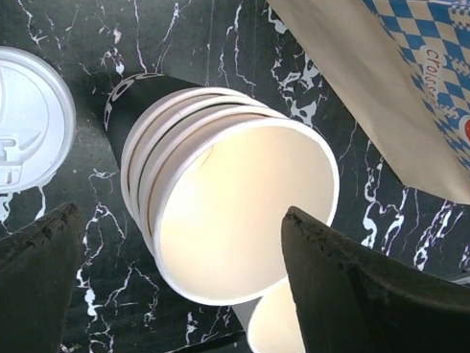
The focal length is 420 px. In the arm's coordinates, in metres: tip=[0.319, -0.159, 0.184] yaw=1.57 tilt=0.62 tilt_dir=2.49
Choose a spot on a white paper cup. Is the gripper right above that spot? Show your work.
White paper cup: pixel (229, 206)
Spot straight below the gripper: (160, 188)
Error right in the picture ~ 0.040 m
Error up in the picture ~ -0.024 m
Picture right, in the arm's axes = (cos(yaw), sin(yaw)) = (cos(1.57), sin(1.57)) = (0.001, 1.000)
Picture up, in the arm's axes = (-sin(yaw), cos(yaw)) = (-1.000, 0.001)
Move = error right * picture right + error up * picture up = 0.040 * (0.001, 1.000) + (-0.024) * (-1.000, 0.001) = (0.024, 0.040) m
Goal = tip + move = (0.319, -0.159) + (0.024, 0.040) = (0.343, -0.119) m
Distance to move = sqrt(0.024**2 + 0.040**2) = 0.047 m
Lined up (within 0.02 m)? 0.047 >= 0.02, so no
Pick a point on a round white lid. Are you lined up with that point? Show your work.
Round white lid: pixel (17, 162)
Spot straight below the gripper: (160, 188)
Error right in the picture ~ -0.052 m
Error up in the picture ~ -0.023 m (as if seen from straight overhead; perspective puts the point's pixel above the landing spot)
Picture right, in the arm's axes = (cos(yaw), sin(yaw)) = (cos(1.57), sin(1.57)) = (0.001, 1.000)
Picture up, in the arm's axes = (-sin(yaw), cos(yaw)) = (-1.000, 0.001)
Move = error right * picture right + error up * picture up = -0.052 * (0.001, 1.000) + (-0.023) * (-1.000, 0.001) = (0.023, -0.052) m
Goal = tip + move = (0.319, -0.159) + (0.023, -0.052) = (0.342, -0.211) m
Distance to move = sqrt(0.023**2 + (-0.052)**2) = 0.057 m
Lined up (within 0.02 m)? 0.057 >= 0.02, so no
